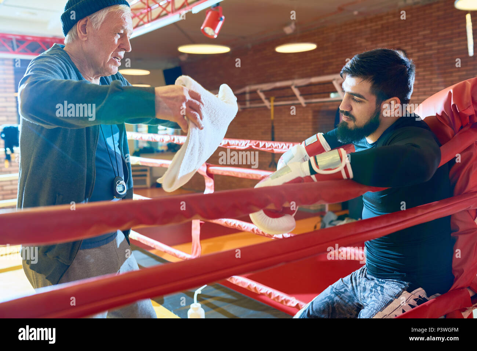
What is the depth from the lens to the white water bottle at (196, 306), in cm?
218.2
